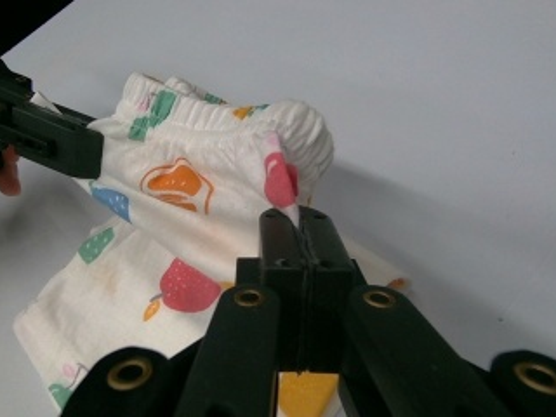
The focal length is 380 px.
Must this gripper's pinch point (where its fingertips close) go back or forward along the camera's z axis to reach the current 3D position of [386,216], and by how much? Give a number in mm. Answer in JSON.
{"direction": "forward", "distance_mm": 59}

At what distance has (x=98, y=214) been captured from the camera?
229 mm

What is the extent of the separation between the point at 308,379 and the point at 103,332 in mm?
107

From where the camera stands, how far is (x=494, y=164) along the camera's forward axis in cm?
17.1

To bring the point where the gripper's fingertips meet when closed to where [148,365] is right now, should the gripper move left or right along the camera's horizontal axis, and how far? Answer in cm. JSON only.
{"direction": "left", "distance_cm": 2.1}

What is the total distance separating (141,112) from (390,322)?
14.6cm

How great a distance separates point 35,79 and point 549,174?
0.460 meters

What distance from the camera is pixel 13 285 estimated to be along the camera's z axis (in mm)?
220

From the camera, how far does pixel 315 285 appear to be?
0.075 metres

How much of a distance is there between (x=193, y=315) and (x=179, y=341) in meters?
0.013

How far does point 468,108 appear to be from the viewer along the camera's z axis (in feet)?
0.633

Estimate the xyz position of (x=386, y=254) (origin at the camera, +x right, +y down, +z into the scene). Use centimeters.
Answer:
(4.5, 1.9, 16.1)

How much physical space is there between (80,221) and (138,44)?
0.690 feet

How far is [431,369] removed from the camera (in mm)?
54

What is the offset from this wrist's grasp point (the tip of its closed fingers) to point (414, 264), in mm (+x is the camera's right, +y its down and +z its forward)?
(53, 16, 43)

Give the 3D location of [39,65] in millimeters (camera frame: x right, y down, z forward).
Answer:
(-275, -165, 415)

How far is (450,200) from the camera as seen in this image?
6.58 inches

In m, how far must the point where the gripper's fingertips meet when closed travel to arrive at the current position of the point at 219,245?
0.041

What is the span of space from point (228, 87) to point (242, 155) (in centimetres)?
15.8

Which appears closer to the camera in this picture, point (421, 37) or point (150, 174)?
point (150, 174)

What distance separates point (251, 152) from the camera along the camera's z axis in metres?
0.125

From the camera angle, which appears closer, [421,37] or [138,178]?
[138,178]

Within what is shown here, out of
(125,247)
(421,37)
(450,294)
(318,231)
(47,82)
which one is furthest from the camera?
(47,82)

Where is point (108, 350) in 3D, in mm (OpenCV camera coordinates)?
(-81, 68, 174)

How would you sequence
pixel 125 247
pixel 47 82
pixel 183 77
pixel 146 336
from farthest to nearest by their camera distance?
pixel 47 82, pixel 183 77, pixel 125 247, pixel 146 336

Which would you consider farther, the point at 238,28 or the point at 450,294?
the point at 238,28

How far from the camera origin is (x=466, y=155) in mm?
178
